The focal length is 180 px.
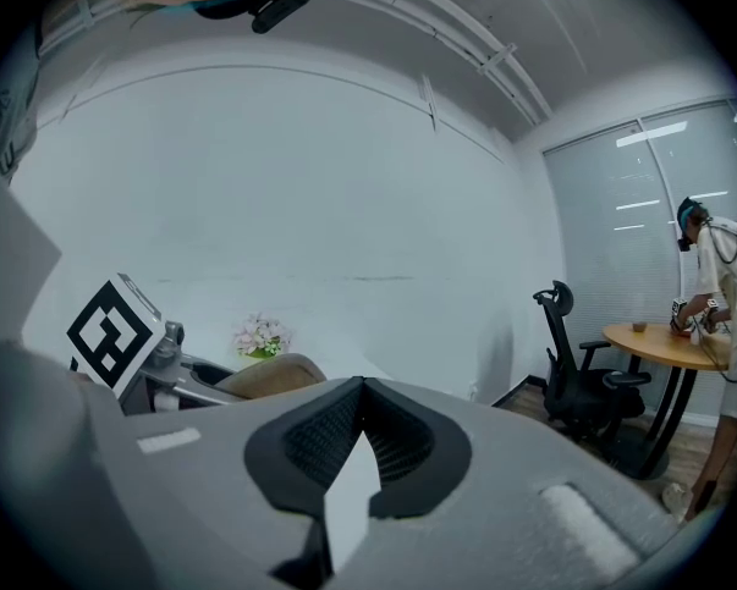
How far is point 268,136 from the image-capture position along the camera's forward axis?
525 mm

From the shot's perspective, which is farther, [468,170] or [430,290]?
[468,170]

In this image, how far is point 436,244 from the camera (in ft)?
2.781

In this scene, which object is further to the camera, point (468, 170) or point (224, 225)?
point (468, 170)

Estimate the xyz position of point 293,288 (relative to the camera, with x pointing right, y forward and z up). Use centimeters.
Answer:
(-25.3, 60.1, 2.0)

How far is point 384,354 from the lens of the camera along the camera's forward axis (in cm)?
74.6

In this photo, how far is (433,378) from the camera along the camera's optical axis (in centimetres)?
86.2

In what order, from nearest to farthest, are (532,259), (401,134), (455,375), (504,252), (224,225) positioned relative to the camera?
(224,225), (401,134), (455,375), (504,252), (532,259)

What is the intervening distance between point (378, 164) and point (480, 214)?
2.357 feet

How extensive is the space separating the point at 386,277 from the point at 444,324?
39.5cm

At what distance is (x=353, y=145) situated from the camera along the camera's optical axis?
0.667 m

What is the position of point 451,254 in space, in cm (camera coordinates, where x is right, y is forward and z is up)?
(42.4, 88.7, 20.4)

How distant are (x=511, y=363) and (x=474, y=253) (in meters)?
0.960

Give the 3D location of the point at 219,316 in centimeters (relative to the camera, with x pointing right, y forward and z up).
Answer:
(-48.1, 50.0, -7.4)

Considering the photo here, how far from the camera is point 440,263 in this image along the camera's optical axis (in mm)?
858

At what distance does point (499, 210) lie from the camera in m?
1.091

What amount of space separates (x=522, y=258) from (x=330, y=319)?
1.542 metres

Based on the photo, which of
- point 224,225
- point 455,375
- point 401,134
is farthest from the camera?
point 455,375

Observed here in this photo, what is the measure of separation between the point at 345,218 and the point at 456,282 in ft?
2.088

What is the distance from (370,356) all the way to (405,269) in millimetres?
387

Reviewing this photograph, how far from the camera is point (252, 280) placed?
0.544 m

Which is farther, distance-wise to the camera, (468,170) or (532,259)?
(532,259)

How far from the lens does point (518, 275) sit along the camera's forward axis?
120.0 centimetres
